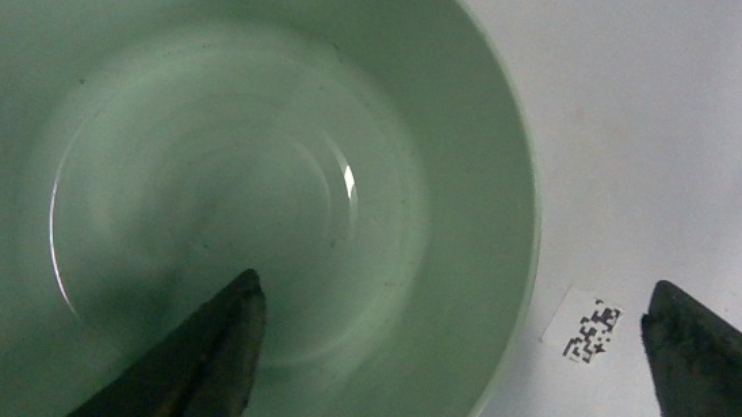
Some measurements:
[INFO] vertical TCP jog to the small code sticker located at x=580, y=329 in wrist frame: down by 4.1 cm
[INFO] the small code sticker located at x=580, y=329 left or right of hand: right
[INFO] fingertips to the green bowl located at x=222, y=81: 7.8 cm
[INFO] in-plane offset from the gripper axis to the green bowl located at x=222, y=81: left by 5.5 cm / up by 2.1 cm
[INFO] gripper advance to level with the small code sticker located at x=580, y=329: 2.9 cm
